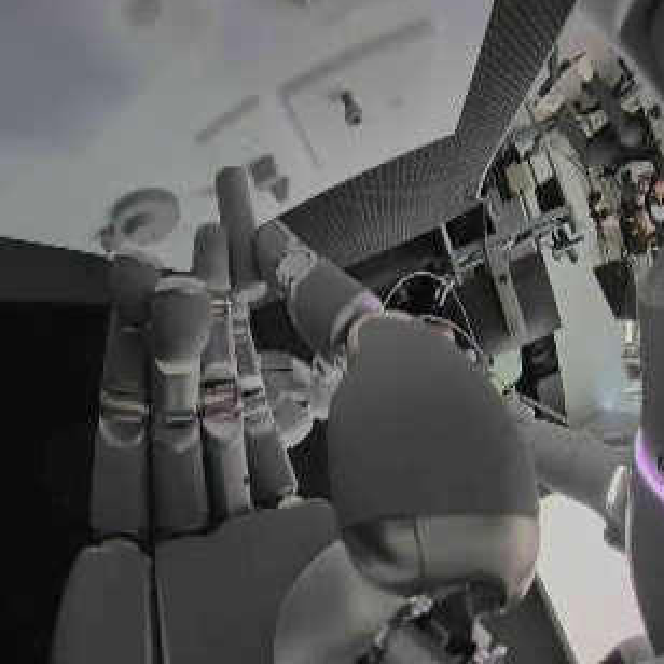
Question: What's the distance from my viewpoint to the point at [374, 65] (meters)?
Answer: Somewhere near 0.174m.

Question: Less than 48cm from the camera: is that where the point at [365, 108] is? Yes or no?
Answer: Yes

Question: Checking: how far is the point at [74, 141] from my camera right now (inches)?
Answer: Estimated at 4.6in.

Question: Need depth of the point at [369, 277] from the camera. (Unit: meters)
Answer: It's 1.443m away.

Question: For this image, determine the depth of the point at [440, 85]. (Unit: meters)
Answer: It's about 0.215m away.

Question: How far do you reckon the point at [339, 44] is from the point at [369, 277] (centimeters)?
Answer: I'd say 130.9cm.

